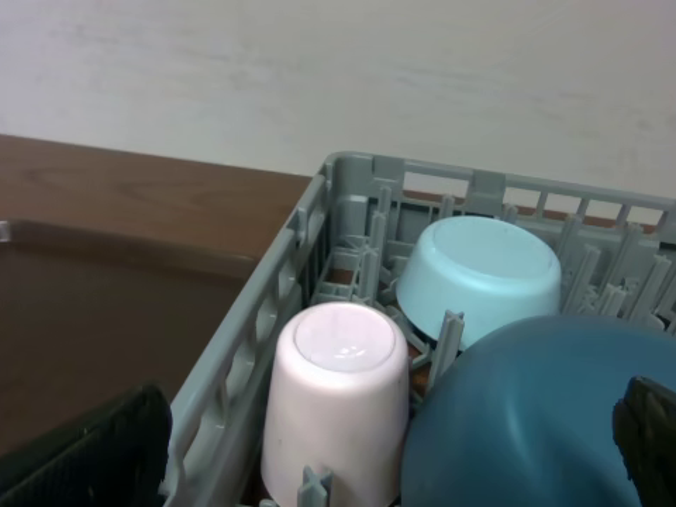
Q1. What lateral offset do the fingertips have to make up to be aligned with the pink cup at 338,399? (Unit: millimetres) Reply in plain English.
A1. Seen from the wrist camera, the pink cup at 338,399 is offset from the fingertips by 19 millimetres to the left.

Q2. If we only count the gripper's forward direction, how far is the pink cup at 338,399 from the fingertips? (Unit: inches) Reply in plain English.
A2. The axial distance from the jaws to the pink cup at 338,399 is 2.7 inches.

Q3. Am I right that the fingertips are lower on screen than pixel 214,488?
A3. No.

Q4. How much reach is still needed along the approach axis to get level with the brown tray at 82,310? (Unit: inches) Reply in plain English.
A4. For the fingertips to be even with the brown tray at 82,310, the arm must advance 8.6 inches.

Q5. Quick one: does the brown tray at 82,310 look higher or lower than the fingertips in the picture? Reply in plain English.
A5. The brown tray at 82,310 is higher in the picture.

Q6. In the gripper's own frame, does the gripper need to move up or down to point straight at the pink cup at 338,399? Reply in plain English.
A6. In the gripper's own frame, the vertical direction toward the pink cup at 338,399 is down.

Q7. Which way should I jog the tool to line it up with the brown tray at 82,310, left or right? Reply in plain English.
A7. In the photo, the brown tray at 82,310 is found to the left of the gripper.

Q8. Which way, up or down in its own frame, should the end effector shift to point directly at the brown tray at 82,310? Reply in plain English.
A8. In the gripper's own frame, the vertical direction toward the brown tray at 82,310 is down.

